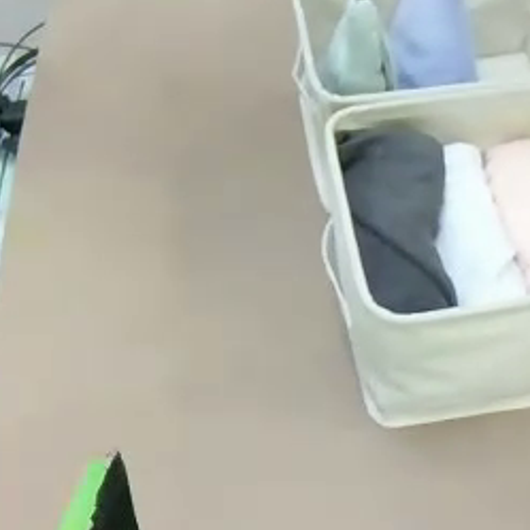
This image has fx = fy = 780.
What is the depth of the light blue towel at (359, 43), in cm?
67.2
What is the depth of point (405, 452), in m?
0.577
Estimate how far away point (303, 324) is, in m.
0.655
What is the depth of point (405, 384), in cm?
54.2
